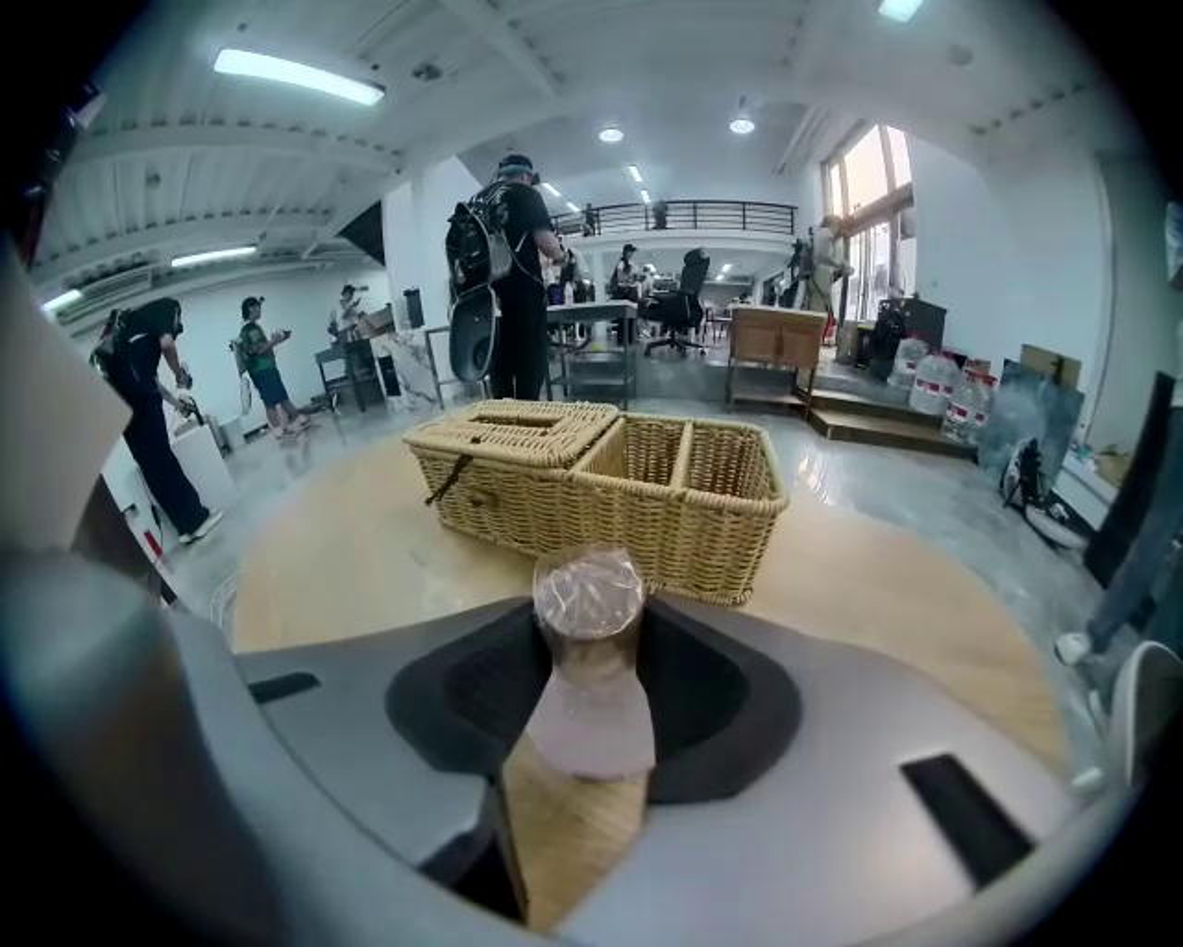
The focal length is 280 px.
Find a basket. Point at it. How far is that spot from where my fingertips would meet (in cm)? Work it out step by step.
Where the fingertips would meet: pixel (577, 600), depth: about 10.7 cm
Basket: pixel (692, 494), depth: about 15.5 cm
Forward = object depth - fingertip depth = 15.5 - 10.7 = 4.8 cm
Right of the fingertips: about 6.3 cm
Down from the fingertips: about -3.8 cm
Distance = sqrt(forward^2 + right^2 + down^2) = sqrt(4.8^2 + 6.3^2 + (-3.8)^2) = 8.8 cm
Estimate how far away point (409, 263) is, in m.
2.696
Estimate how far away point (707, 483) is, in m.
0.278
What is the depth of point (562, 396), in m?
2.571
